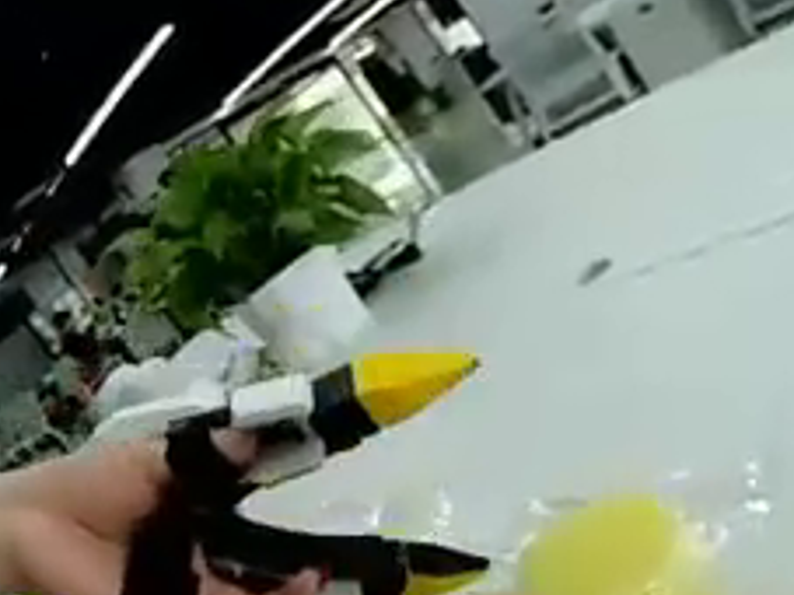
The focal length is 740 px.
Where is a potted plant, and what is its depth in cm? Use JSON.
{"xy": [260, 208], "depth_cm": 89.7}
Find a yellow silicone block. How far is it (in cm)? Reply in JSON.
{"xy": [617, 582], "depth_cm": 25.8}
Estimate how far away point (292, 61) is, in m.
5.419
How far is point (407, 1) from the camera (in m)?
5.306
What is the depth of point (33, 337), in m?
5.267
